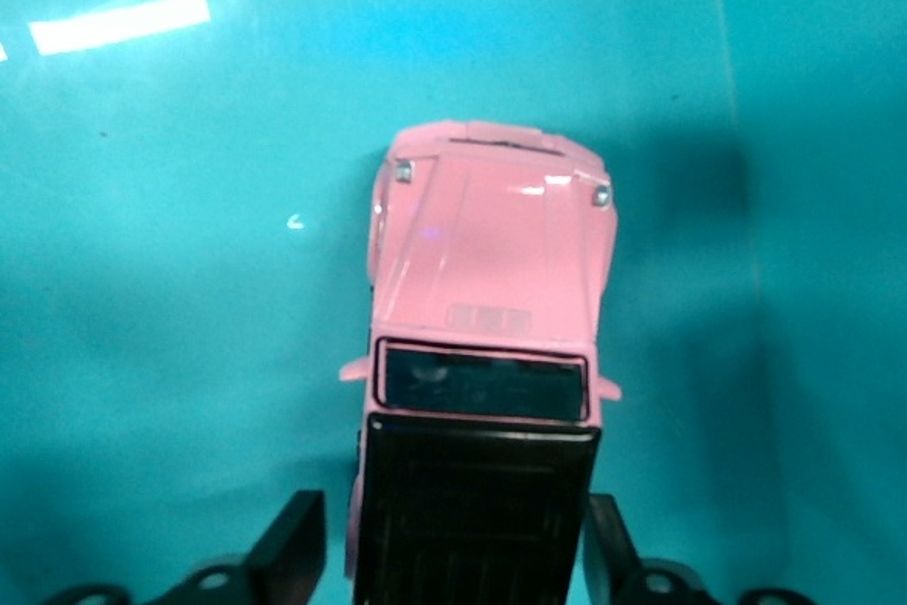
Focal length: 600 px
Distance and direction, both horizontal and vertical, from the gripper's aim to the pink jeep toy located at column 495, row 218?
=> Right 0.4 inches and up 3.2 inches
